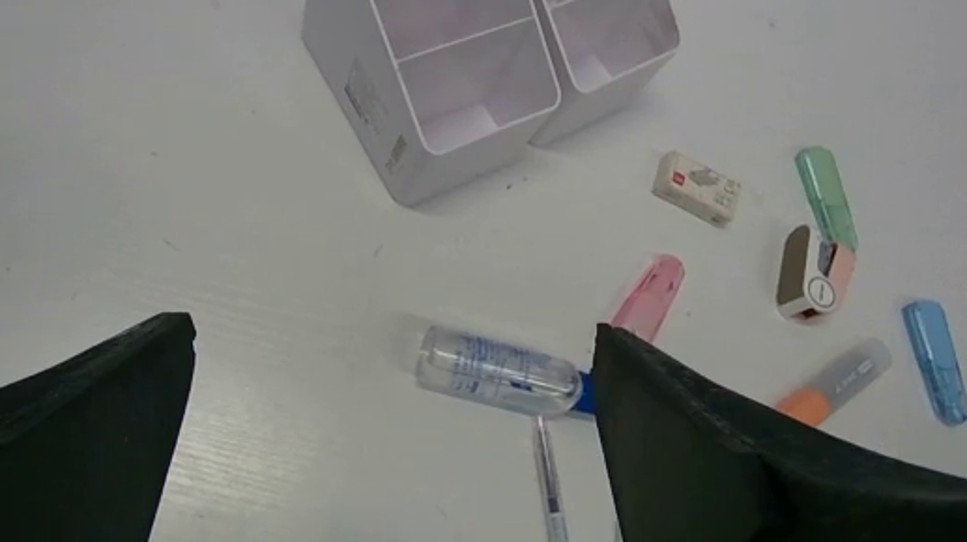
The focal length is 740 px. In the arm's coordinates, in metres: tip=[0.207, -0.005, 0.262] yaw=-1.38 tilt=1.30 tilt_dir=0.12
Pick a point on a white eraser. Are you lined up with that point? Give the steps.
White eraser: pixel (689, 184)
Spot straight below the gripper: (280, 477)
Error right in the image ≈ 0.254 m
Error up in the image ≈ 0.195 m
Image right, in the arm's axes = (cos(yaw), sin(yaw)) = (cos(-1.38), sin(-1.38)) = (0.190, -0.982)
Image up, in the arm's axes = (-sin(yaw), cos(yaw)) = (0.982, 0.190)
Move = error right × image right + error up × image up = 0.254 × (0.190, -0.982) + 0.195 × (0.982, 0.190) = (0.240, -0.212) m
Goal = tip + move = (0.207, -0.005) + (0.240, -0.212) = (0.447, -0.217) m
Length of the move = √(0.240² + (-0.212)²) = 0.320 m
Lined up (within 0.02 m)? 0.320 ≥ 0.02, so no
